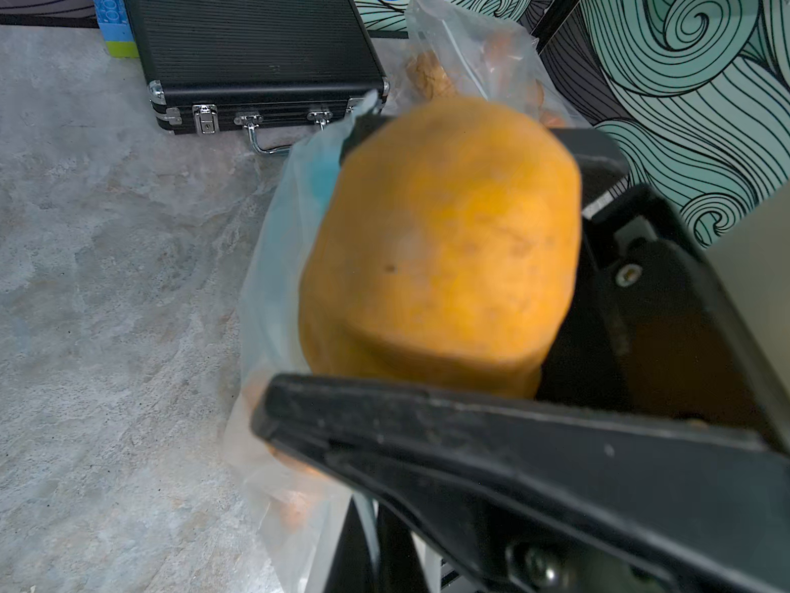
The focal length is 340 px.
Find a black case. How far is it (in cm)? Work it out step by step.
Position in the image: (271, 59)
Edges: (143, 67), (381, 67)
Span in the image = 381 - 143 = 238 px
Physical span ≈ 29.1 cm
Distance = focal length × physical span / span in the image = 340 × 29.1 / 238 = 41.6 cm
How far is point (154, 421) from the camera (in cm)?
33.3
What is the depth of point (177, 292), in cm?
37.1
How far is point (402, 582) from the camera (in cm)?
6.4
